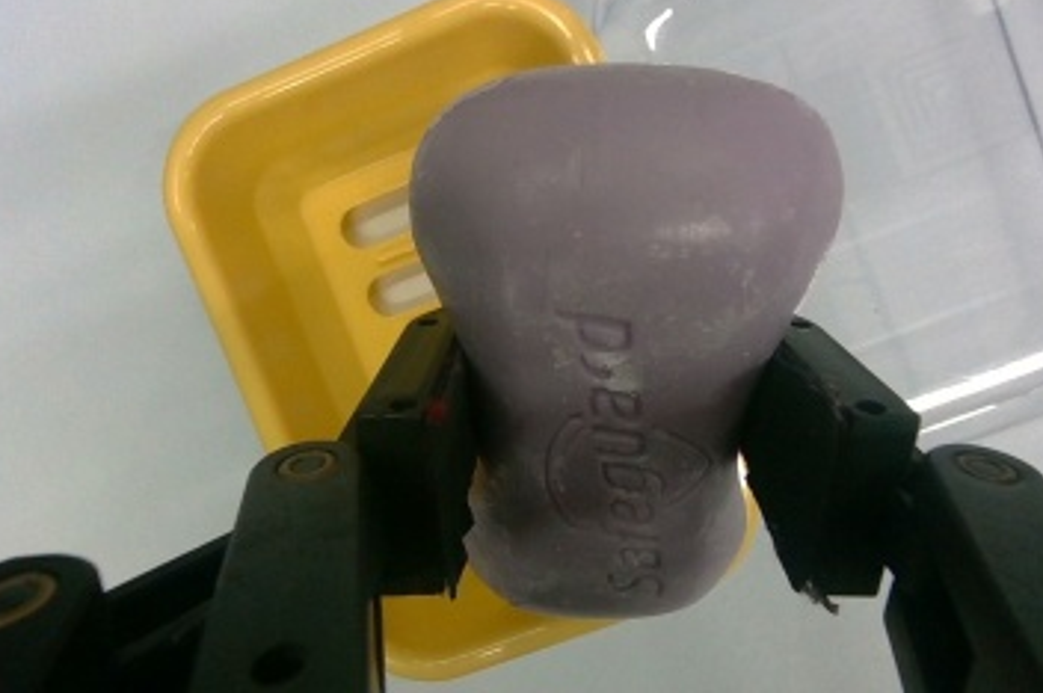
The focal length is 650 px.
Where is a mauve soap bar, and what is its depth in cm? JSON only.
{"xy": [623, 196], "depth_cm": 6.6}
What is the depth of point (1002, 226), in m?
0.156
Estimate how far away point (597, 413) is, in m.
0.075
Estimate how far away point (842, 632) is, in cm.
16.8
